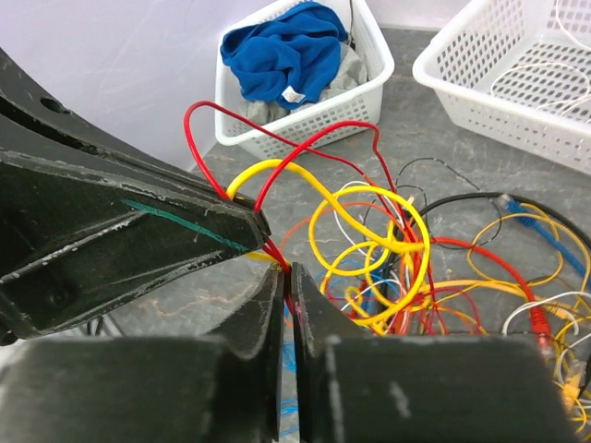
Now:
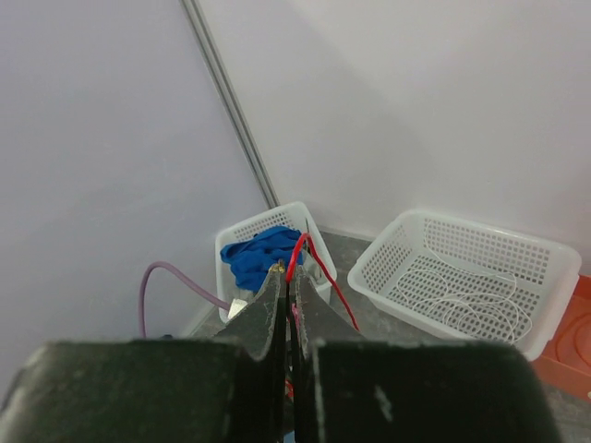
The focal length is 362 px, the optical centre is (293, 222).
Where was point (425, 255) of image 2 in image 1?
[547, 41]
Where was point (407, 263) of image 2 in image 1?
[512, 57]
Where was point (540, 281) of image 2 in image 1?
out of view
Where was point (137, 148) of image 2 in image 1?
out of view
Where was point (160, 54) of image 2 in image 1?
out of view
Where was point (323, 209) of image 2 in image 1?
out of view
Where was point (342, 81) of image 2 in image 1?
out of view
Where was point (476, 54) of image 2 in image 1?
out of view
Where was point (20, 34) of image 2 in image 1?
out of view
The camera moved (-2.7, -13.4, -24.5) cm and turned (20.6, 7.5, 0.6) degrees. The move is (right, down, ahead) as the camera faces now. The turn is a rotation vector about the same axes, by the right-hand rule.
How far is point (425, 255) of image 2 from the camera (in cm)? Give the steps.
In image 1: (547, 41)
Lens distortion: small
Without the rotation = (547, 41) rotated by (-20.6, -7.5, -0.6) degrees = (461, 189)
Disparity in y = 189 - 255 = -66 px
Pixels from centre = 189 - 222 = -33 px
Depth = (focal length × move down - pixels from centre × move ahead) / disparity = (362 × (-13.4) - (-33) × (-24.5)) / (-66) = (-4850.8 - 808.5) / (-66) = -5659.3 / (-66) = 85.7 cm
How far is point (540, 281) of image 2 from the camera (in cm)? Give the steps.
In image 1: out of view, so can't triangulate
Depth ≈ 68.6 cm
